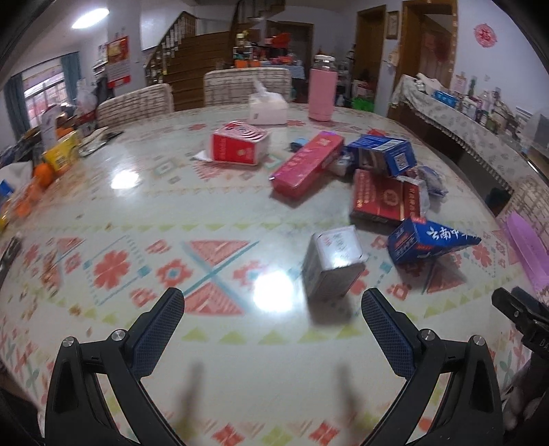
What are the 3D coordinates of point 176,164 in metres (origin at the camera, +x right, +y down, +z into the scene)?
(-0.173, -0.115, 0.336)

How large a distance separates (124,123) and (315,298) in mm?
974

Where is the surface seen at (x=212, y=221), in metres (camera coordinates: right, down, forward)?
(-0.070, -0.008, 0.236)

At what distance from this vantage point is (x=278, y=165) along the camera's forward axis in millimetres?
325

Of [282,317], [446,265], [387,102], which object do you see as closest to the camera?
[282,317]

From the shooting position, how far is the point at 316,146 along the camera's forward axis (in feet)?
0.929

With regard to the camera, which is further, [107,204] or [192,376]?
[107,204]

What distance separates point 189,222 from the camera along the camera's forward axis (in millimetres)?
235

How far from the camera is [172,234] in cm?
22.2

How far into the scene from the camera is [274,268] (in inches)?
7.67

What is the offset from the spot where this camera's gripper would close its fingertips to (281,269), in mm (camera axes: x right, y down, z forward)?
(8, 3, 64)

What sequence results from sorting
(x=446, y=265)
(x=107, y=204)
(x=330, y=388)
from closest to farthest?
(x=330, y=388)
(x=446, y=265)
(x=107, y=204)

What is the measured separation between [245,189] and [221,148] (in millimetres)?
93

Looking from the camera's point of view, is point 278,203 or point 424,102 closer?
point 278,203

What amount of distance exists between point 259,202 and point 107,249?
0.676 ft

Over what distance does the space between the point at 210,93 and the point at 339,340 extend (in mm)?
1059

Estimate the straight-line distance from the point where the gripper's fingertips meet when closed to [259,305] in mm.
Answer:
49

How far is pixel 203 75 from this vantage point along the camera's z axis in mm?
2721

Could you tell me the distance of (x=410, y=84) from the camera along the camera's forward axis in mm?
1145

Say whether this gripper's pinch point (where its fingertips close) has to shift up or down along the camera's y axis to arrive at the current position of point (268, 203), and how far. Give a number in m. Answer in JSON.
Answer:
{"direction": "up", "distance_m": 0.065}

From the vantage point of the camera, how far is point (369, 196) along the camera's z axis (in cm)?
22.6

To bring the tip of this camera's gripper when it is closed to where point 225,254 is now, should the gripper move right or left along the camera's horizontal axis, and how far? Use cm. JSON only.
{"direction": "left", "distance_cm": 4.7}

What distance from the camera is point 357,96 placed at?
284.1cm

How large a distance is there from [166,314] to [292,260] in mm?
133

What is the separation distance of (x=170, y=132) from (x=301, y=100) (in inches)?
118.77

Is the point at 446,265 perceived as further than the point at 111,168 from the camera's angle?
No

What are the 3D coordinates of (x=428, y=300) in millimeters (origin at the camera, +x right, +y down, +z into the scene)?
(157, 73, 162)
